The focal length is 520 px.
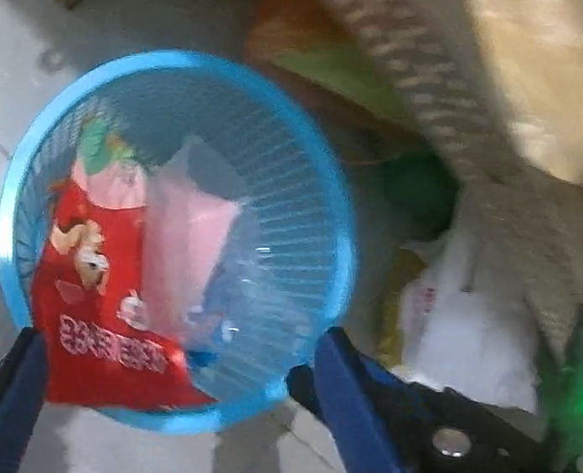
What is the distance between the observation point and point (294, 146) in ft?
1.24

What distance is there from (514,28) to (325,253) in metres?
0.22

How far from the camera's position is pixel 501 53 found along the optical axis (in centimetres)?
25.8

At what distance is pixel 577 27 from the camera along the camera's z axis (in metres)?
0.23

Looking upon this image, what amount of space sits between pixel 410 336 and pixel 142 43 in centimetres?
45.6

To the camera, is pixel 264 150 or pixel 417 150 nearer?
pixel 264 150

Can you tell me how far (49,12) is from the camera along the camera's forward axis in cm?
46.8

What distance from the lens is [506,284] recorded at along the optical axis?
0.53m

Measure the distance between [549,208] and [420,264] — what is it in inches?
15.60

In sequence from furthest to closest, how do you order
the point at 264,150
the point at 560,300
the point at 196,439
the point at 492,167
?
1. the point at 196,439
2. the point at 264,150
3. the point at 560,300
4. the point at 492,167

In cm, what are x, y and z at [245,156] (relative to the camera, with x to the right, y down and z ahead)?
(-3.5, -6.1, 39.6)

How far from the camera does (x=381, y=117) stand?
559 millimetres

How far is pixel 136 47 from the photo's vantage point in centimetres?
51.8

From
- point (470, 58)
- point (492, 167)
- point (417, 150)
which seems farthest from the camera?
point (417, 150)

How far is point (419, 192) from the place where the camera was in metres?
0.64

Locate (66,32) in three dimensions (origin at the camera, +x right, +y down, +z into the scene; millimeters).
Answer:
(-230, -218, 478)

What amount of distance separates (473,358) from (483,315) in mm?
48

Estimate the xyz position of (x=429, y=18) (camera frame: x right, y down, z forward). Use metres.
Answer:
(0.075, -0.108, 0.242)

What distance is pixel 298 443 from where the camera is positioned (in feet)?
2.00

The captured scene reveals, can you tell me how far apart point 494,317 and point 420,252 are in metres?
0.17

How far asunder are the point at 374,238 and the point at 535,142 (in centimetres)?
41.7

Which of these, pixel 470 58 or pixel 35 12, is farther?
pixel 35 12

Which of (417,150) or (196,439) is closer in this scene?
(196,439)
